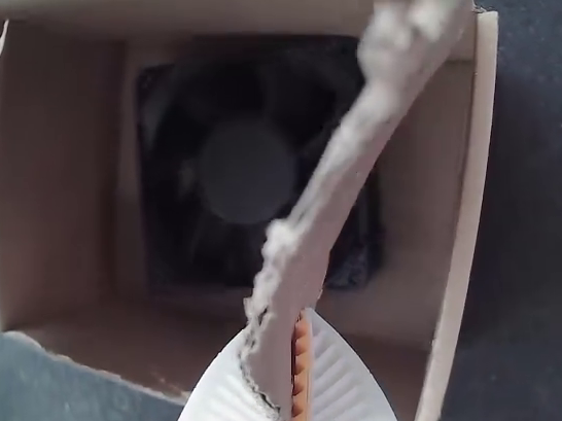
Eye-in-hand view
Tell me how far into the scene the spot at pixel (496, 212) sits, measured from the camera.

8.8 in from the camera.

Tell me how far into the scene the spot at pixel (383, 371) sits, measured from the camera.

8.8 in from the camera.

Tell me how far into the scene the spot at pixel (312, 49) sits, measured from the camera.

8.7 in from the camera.

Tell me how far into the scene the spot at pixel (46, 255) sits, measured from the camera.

10.0 in from the camera.

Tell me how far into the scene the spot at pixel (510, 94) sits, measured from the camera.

8.4 in from the camera.

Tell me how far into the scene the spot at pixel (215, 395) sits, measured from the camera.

4.8 in from the camera.

